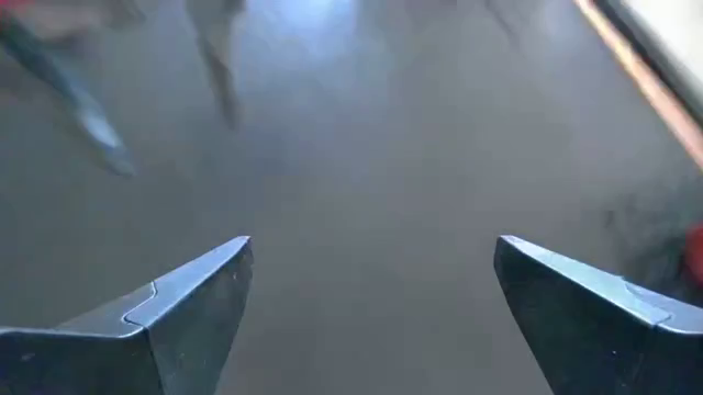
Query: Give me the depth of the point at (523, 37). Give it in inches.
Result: 16.1 inches
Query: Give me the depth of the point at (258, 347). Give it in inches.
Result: 11.1 inches
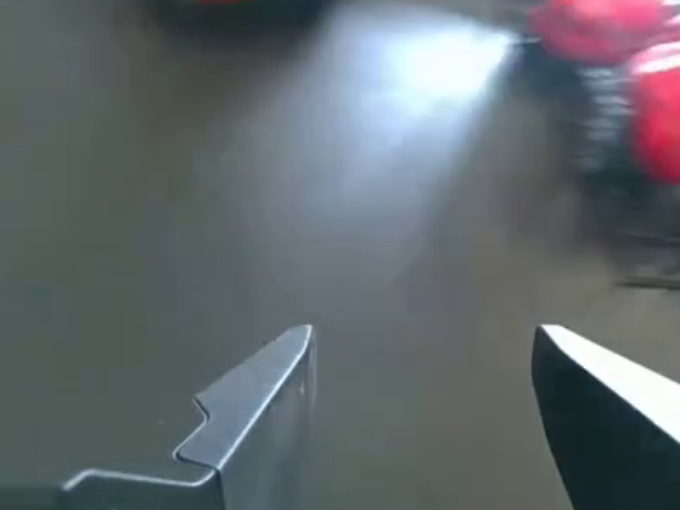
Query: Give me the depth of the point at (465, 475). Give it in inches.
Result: 7.9 inches
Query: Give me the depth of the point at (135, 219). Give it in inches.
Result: 8.8 inches
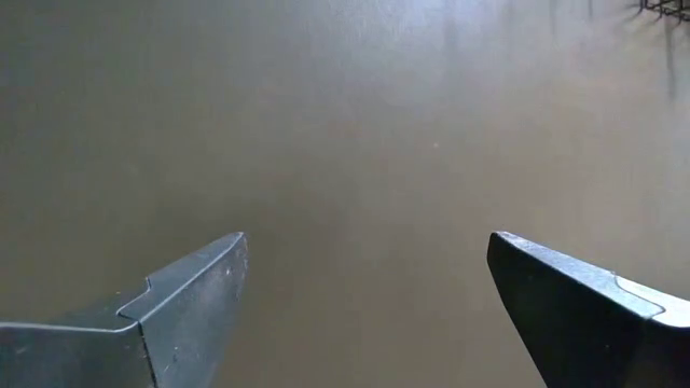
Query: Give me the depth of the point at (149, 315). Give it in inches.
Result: 2.4 inches
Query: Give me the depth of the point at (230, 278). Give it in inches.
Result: 3.6 inches
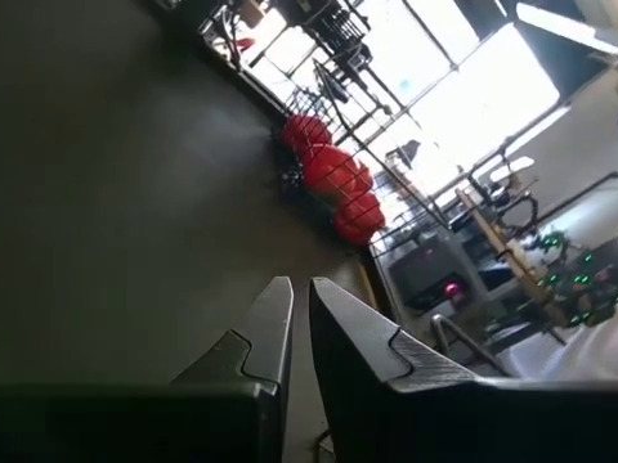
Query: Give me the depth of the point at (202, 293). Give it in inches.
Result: 12.1 inches
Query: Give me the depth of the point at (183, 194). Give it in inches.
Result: 14.2 inches
